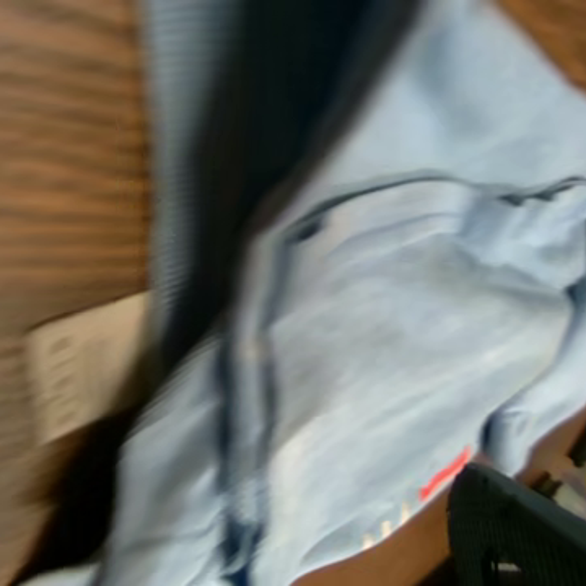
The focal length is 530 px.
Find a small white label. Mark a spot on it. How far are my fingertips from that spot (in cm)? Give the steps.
Where the fingertips would meet: at (216, 481), depth ≈ 9.5 cm
Small white label: at (87, 349), depth ≈ 9.8 cm
Forward = object depth − fingertip depth = 9.8 − 9.5 = 0.3 cm
Right of the fingertips ≈ -2.4 cm
Down from the fingertips ≈ -2.4 cm
Distance = √(forward² + right² + down²) = √(0.3² + (-2.4)² + (-2.4)²) = 3.4 cm
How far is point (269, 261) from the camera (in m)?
0.09
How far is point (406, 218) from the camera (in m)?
0.13
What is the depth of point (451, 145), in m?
0.13
